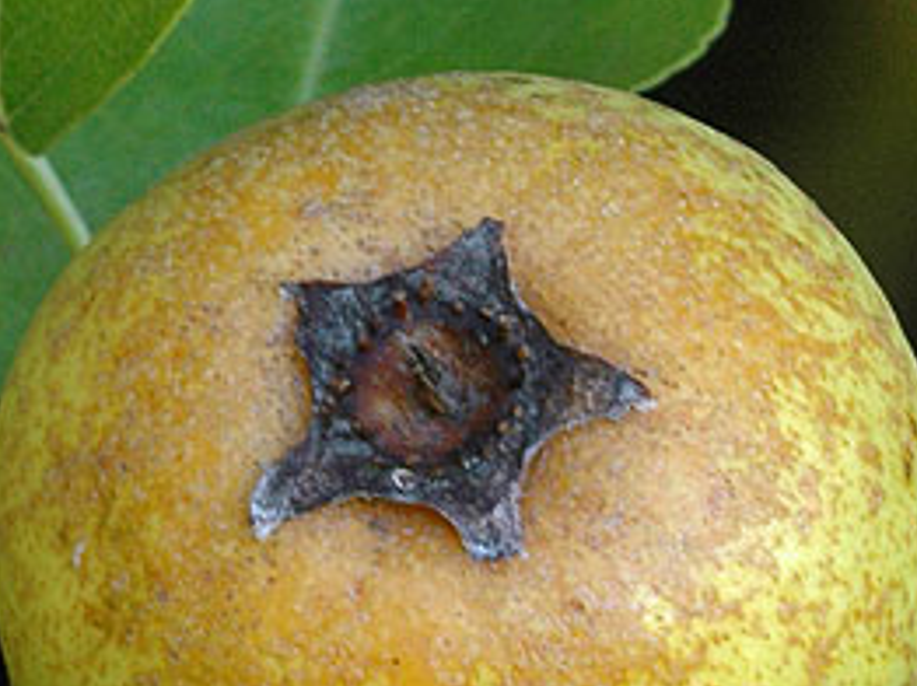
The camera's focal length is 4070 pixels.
If I'm looking through this camera, how far away is the yellow-green pear? 12.6 centimeters
Give me the depth of the brown calyx remnant. 12.8 centimeters
Estimate the true distance between the yellow-green pear located at (x=467, y=544) and pixel (x=362, y=554). 0.3 centimeters
Say the depth of pixel (x=838, y=484). 13.0 centimeters
